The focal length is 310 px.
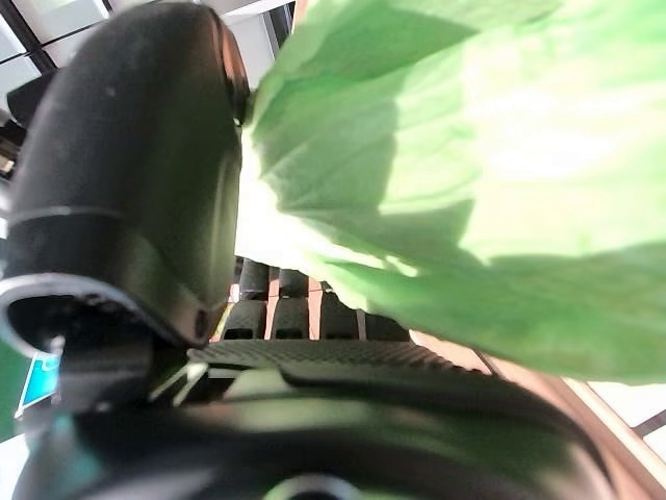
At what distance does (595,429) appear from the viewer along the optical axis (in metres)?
0.30

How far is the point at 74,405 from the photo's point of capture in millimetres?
49

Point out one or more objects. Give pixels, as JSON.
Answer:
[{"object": "leaves", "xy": [468, 156]}]

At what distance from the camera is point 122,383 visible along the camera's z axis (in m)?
0.05

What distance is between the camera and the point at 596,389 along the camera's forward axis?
31.0 cm
